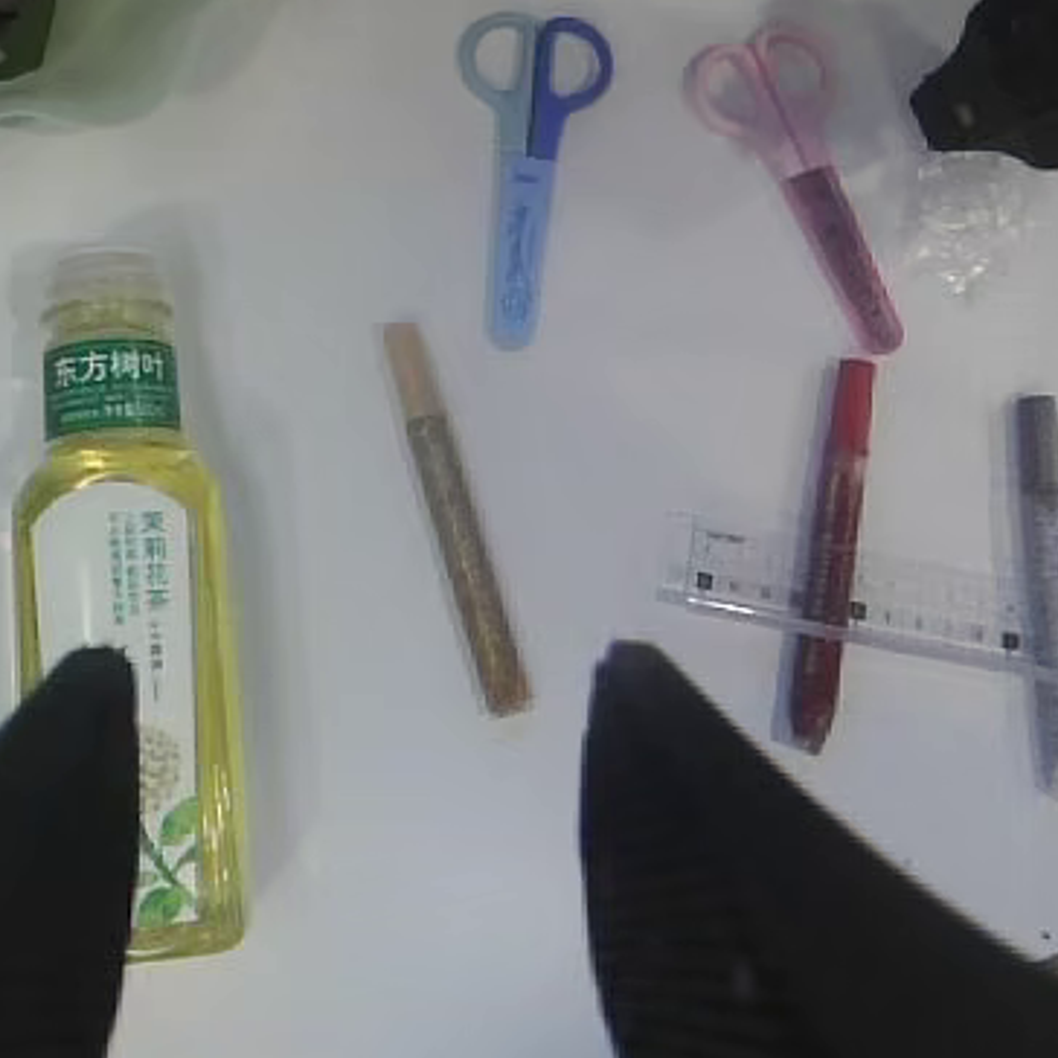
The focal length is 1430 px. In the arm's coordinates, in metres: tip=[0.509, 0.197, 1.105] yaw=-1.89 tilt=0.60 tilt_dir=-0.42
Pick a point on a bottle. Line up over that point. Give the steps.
Bottle: pixel (120, 544)
Where the gripper would land: (270, 715)
Gap right in the image ~ -0.044 m
Gap up in the image ~ 0.047 m
Image right, in the arm's axes = (cos(yaw), sin(yaw)) = (cos(-1.89), sin(-1.89)) = (-0.314, -0.949)
Image up, in the arm's axes = (-sin(yaw), cos(yaw)) = (0.949, -0.314)
Move = gap right * image right + gap up * image up = -0.044 * (-0.314, -0.949) + 0.047 * (0.949, -0.314) = (0.058, 0.027) m
New position = tip + move = (0.509, 0.197) + (0.058, 0.027) = (0.567, 0.224) m
Length of the move = sqrt(0.058**2 + 0.027**2) = 0.064 m
Already lined up (within 0.02 m)? 0.064 >= 0.02, so no
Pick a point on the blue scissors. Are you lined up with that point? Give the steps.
Blue scissors: pixel (533, 111)
Where the gripper would land: (270, 715)
Gap right in the image ~ 0.086 m
Gap up in the image ~ 0.204 m
Image right, in the arm's axes = (cos(yaw), sin(yaw)) = (cos(-1.89), sin(-1.89)) = (-0.314, -0.949)
Image up, in the arm's axes = (-sin(yaw), cos(yaw)) = (0.949, -0.314)
Move = gap right * image right + gap up * image up = 0.086 * (-0.314, -0.949) + 0.204 * (0.949, -0.314) = (0.167, -0.146) m
New position = tip + move = (0.509, 0.197) + (0.167, -0.146) = (0.676, 0.051) m
Length of the move = sqrt(0.167**2 + (-0.146)**2) = 0.222 m
Lined up (within 0.02 m)? 0.222 >= 0.02, so no
